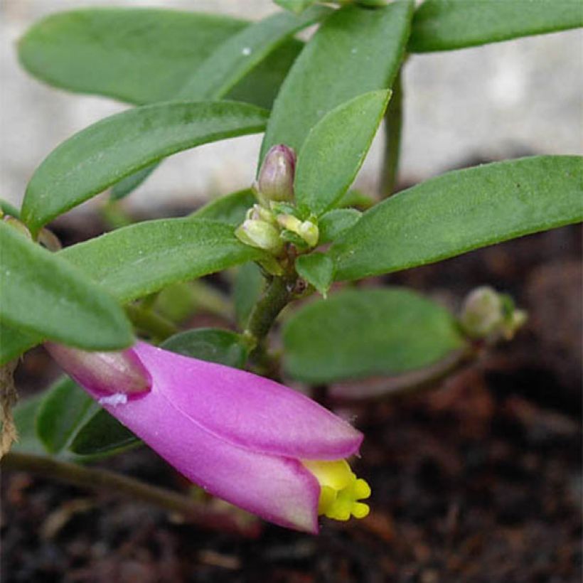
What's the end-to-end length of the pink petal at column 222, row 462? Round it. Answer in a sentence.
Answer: It measures roughly 1 centimeter.
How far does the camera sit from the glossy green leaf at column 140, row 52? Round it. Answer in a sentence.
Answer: It's 10 centimeters away.
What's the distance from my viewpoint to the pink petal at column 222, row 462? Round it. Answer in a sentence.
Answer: It's roughly 7 centimeters from the lens.
